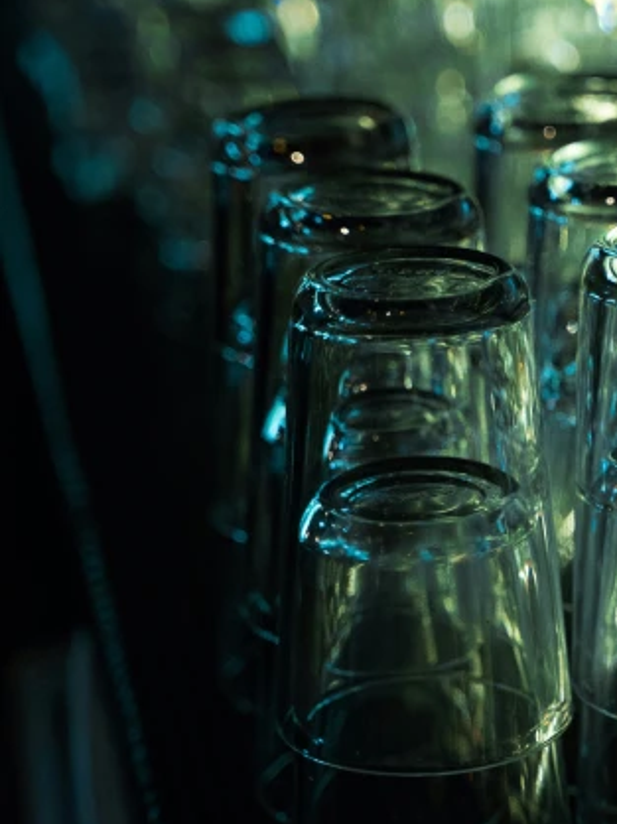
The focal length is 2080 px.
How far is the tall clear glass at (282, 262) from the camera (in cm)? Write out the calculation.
Opposite edges: (474, 203), (261, 792)
Physical size ≈ 26.3 cm
Size in pixels = √((474 - 261)² + (792 - 203)²) = 626 px
Distance = focal length × physical size / size in pixels = 2080 × 26.3 / 626 = 87.4 cm
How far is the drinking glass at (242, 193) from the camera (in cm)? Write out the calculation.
Opposite edges: (246, 107), (238, 706)
Physical size ≈ 28.8 cm
Size in pixels = √((246 - 238)² + (706 - 107)²) = 599 px
Distance = focal length × physical size / size in pixels = 2080 × 28.8 / 599 = 100.0 cm
